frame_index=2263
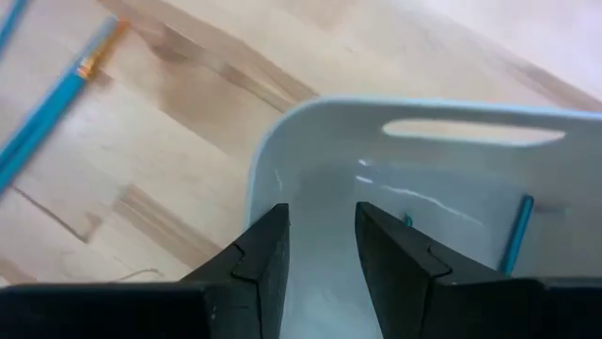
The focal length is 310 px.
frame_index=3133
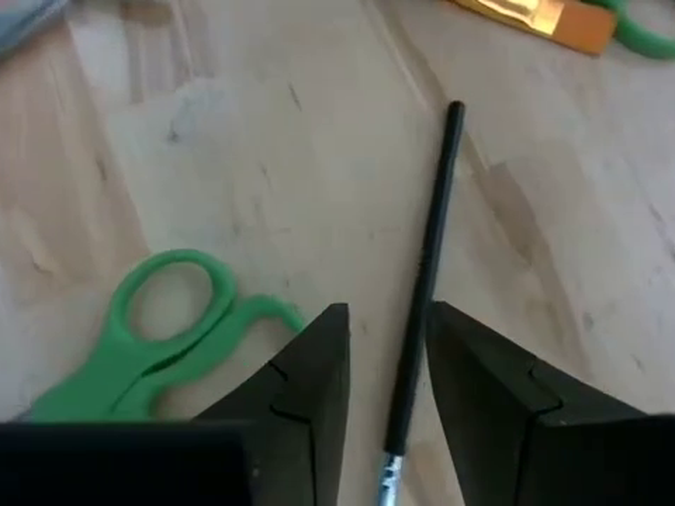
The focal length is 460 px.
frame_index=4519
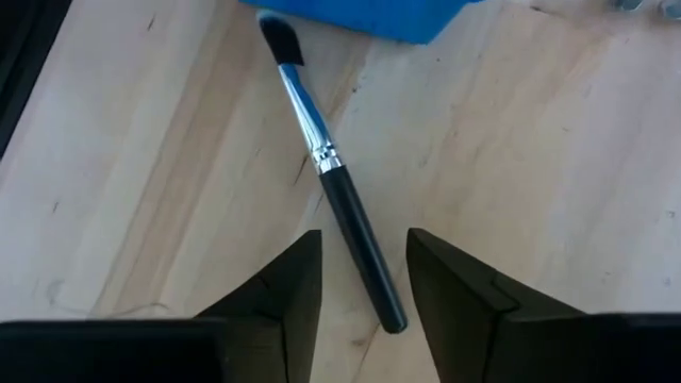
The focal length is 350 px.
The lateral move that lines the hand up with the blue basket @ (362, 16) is 0.1 cm to the left.
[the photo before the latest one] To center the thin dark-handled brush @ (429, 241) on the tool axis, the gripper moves 1.2 cm to the right and 1.1 cm up.
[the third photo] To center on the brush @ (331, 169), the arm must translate left.
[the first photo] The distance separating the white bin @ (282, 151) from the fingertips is 6.6 cm.
